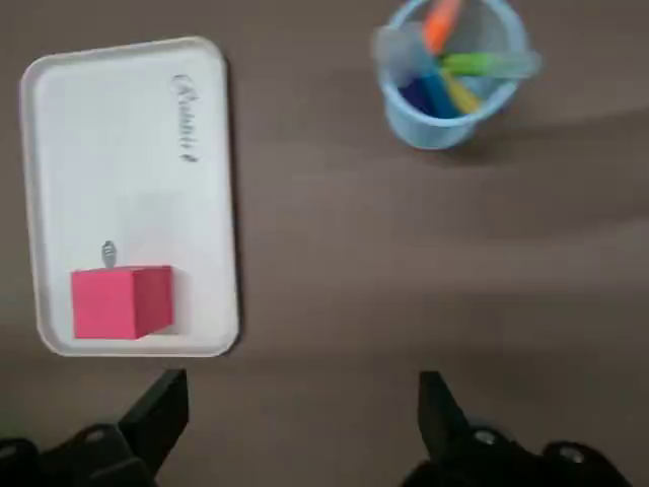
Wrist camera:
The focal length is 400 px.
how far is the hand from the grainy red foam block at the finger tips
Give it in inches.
It measures 9.7 inches.

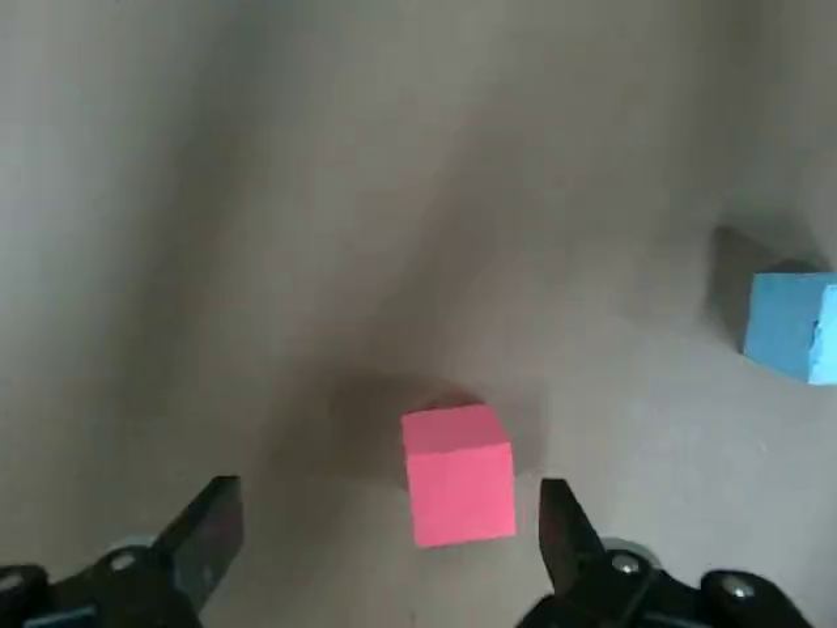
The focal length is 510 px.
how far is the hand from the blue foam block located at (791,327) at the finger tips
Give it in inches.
It measures 11.5 inches.

